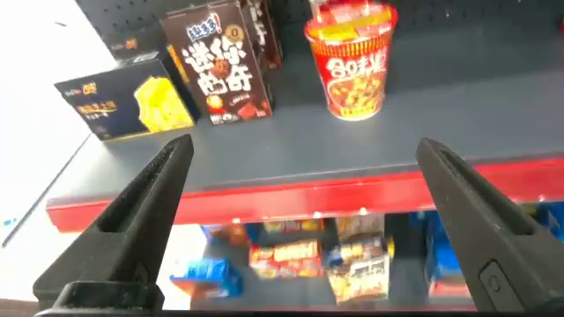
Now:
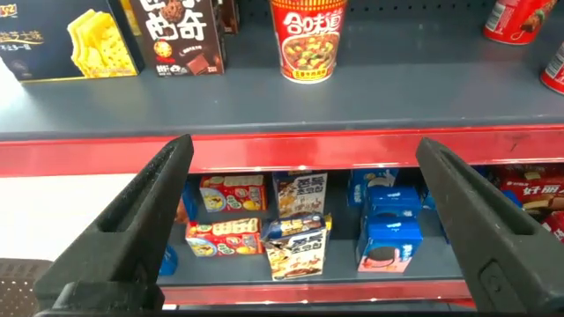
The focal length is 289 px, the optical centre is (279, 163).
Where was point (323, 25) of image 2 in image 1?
[368, 65]
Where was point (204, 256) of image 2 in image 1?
[268, 279]
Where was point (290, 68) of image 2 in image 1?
[337, 107]
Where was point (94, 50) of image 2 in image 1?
[157, 109]
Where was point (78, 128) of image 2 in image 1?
hidden
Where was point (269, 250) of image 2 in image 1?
[331, 277]
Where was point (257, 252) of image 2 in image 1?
[319, 275]
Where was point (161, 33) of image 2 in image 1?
[212, 89]
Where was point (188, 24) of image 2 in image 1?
[235, 78]
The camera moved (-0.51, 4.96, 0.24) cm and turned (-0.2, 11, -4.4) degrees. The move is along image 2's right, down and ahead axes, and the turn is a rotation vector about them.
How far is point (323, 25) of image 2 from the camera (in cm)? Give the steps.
Match in image 1: (368, 65)
Lens distortion: small
Corrected for the turn = (368, 65) rotated by (0.2, -11, 4.4) degrees = (317, 73)
Disparity in y = 73 - 25 = 48 px
Pixels from centre = 73 - 163 = -90 px
Depth = (focal length × move down - pixels from centre × move ahead) / disparity = (289 × 4.96 - (-90) × 0.24) / 48 = (1433.44 - (-21.6)) / 48 = 1455.04 / 48 = 30.3 cm
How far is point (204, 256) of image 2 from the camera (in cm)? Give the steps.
Match in image 1: (268, 279)
Lens distortion: small
Corrected for the turn = (268, 279) rotated by (0.2, -11, 4.4) degrees = (202, 278)
Disparity in y = 278 - 256 = 22 px
Pixels from centre = 278 - 163 = 115 px
Depth = (focal length × move down - pixels from centre × move ahead) / disparity = (289 × 4.96 - 115 × 0.24) / 22 = (1433.44 - 27.6) / 22 = 1405.84 / 22 = 63.9 cm
